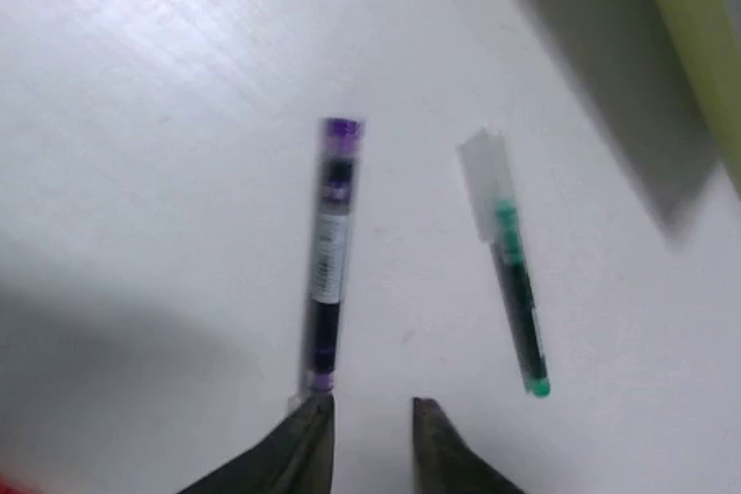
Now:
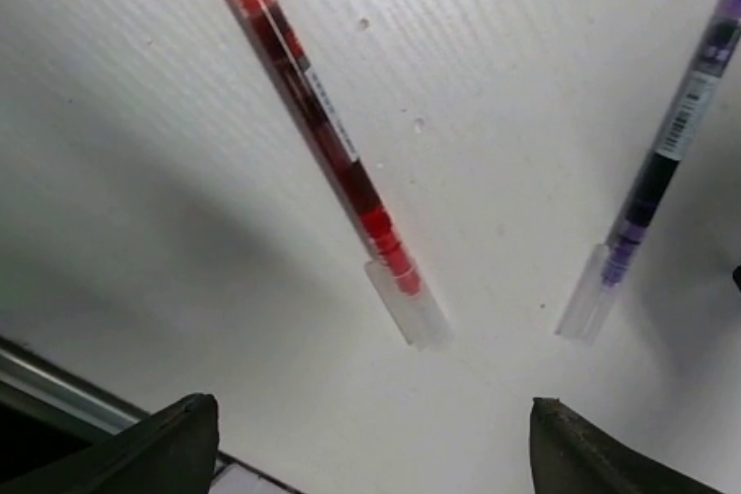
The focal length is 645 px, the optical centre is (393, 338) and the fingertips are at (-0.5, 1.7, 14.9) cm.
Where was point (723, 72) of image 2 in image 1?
[351, 208]
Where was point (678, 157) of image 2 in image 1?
[335, 300]
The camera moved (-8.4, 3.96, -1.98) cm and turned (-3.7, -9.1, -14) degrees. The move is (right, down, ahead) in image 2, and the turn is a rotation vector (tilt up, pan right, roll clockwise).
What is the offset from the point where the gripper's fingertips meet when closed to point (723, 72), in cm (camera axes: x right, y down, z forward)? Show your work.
Same point in image 1: (351, 208)
Lens distortion: small
Without the rotation = (351, 208) rotated by (3.7, 9.1, 14) degrees = (492, 170)
Shift in x = 492 − 723 = -231 px
Pixels from centre = 492 − 393 = 99 px
Depth = (focal length × move right − pixels from centre × move ahead) ÷ shift = (645 × (-8.4) − 99 × (-1.98)) ÷ (-231) = (-5418 − (-196.02)) ÷ (-231) = -5221.98 ÷ (-231) = 22.6 cm
Right of the camera ≈ 11.7 cm
Down from the camera ≈ -9.4 cm
From the fingertips = (right, down, depth) − fingertips = (11.7, -9.4, 22.6) − (-0.5, 1.7, 14.9) = (12.2, -11.1, 7.7) cm
Between the fingers? no
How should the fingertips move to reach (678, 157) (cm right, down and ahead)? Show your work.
Same point in image 1: (335, 300)
Lens distortion: small
Without the rotation = (335, 300) rotated by (3.7, 9.1, 14) degrees = (453, 258)
Shift in x = 453 − 678 = -225 px
Pixels from centre = 453 − 393 = 60 px
Depth = (focal length × move right − pixels from centre × move ahead) ÷ shift = (645 × (-8.4) − 60 × (-1.98)) ÷ (-225) = (-5418 − (-118.8)) ÷ (-225) = -5299.2 ÷ (-225) = 23.6 cm
Right of the camera = (x − centre x) × depth ÷ focal length = (678 − 393) × 23.6 ÷ 645 = 10.4 cm
Down from the camera = (y − centre y) × depth ÷ focal length = (157 − 338) × 23.6 ÷ 645 = -6.6 cm
From the fingertips = (right, down, depth) − fingertips = (10.4, -6.6, 23.6) − (-0.5, 1.7, 14.9) = (10.9, -8.3, 8.7) cm
Between the fingers? no
